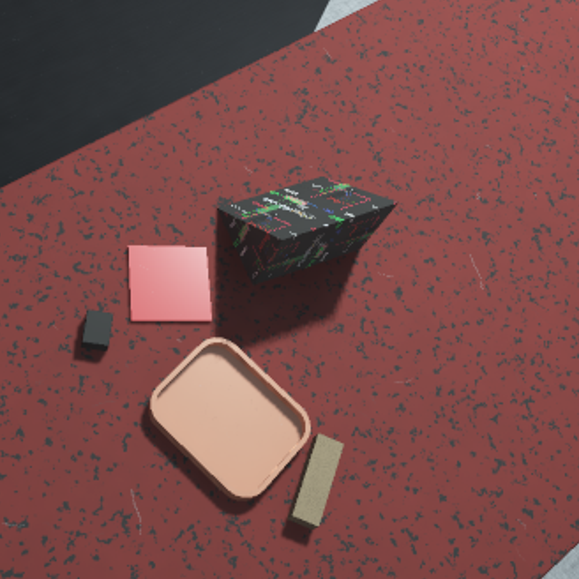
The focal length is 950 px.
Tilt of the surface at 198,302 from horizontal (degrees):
0
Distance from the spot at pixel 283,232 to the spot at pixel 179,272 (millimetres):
106
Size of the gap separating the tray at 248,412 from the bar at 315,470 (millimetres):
6
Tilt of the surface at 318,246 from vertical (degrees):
0
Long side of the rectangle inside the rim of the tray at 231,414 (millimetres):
109
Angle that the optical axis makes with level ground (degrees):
62
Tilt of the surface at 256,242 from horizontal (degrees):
90
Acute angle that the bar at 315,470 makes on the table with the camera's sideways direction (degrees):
72
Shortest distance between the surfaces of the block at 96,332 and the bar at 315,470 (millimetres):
185
